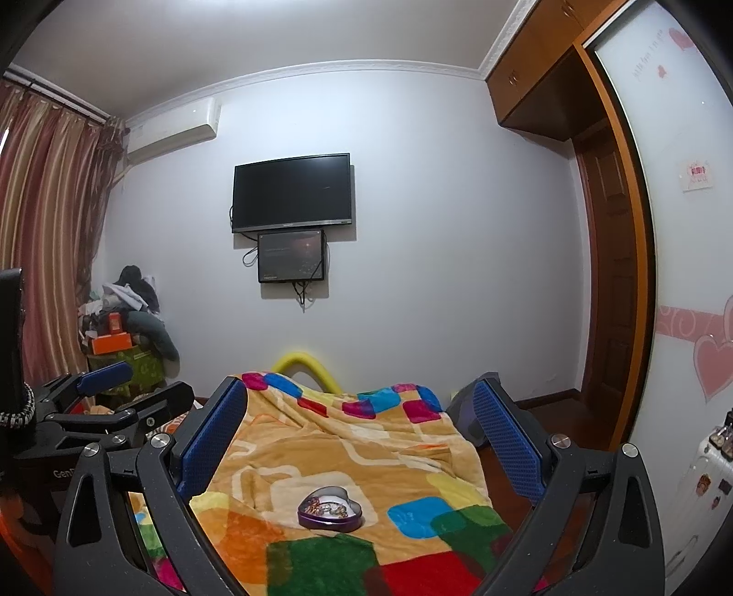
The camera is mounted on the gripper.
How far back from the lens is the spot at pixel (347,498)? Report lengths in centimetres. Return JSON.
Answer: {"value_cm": 40}
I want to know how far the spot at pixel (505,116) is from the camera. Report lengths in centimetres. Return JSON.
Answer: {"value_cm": 140}
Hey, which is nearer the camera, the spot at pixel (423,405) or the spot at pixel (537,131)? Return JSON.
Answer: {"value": "spot at pixel (423,405)"}
